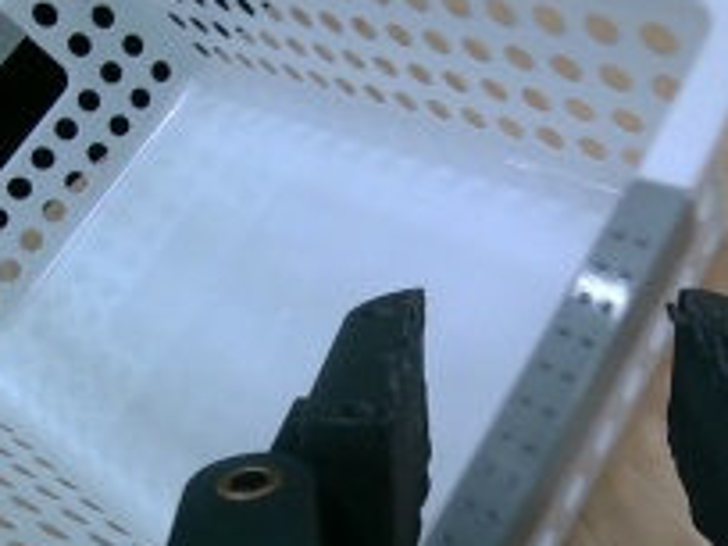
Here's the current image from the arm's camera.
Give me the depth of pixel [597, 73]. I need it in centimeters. I'd estimate 18.4 cm.
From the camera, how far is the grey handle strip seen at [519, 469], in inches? About 4.5 in from the camera.
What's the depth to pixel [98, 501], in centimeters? Approximately 24.9 cm.
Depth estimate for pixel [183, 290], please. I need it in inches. About 11.2 in.
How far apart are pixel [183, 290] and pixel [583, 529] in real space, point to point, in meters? Looks like 0.168 m.
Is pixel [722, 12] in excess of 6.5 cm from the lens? Yes.
